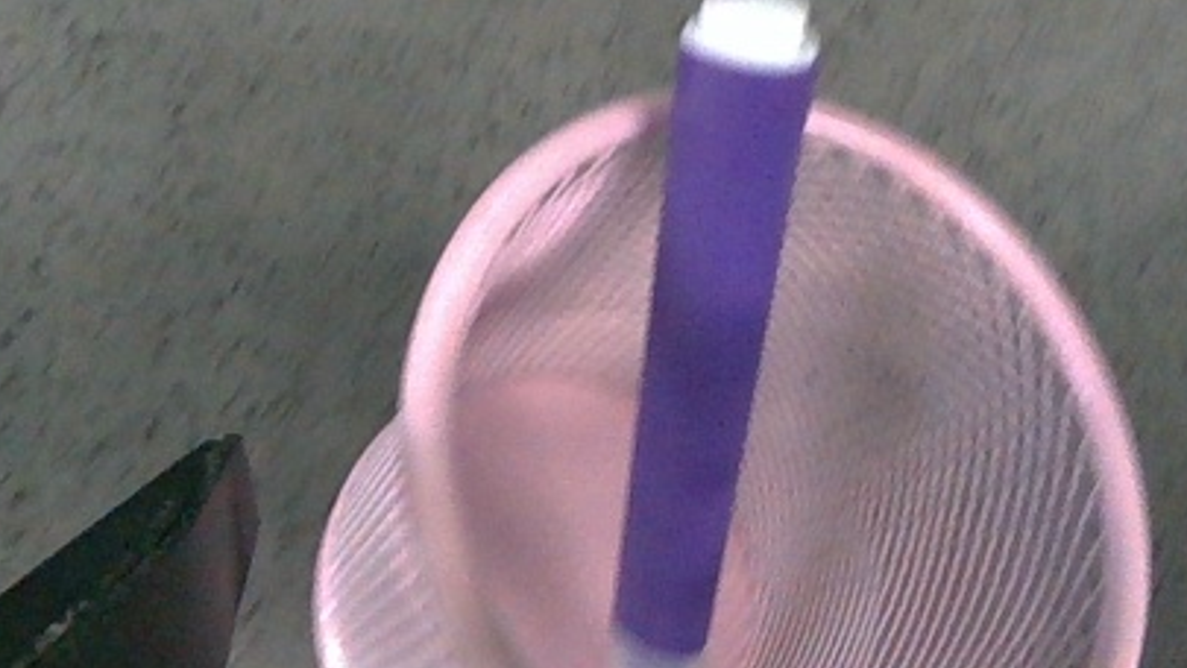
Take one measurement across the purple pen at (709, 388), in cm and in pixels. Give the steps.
Physical size ≈ 1.3 cm
Edges: (643, 377), (753, 396)
Size in pixels = √((753 - 643)² + (396 - 377)²) = 112 px
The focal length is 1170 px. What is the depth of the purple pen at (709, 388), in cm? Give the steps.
Depth = focal length × physical size / size in pixels = 1170 × 1.3 / 112 = 13.6 cm
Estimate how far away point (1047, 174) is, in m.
0.307
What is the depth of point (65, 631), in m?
0.073
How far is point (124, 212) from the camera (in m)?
0.214
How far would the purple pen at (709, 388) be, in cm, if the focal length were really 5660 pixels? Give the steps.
Depth = focal length × physical size / size in pixels = 5660 × 1.3 / 112 = 65.7 cm
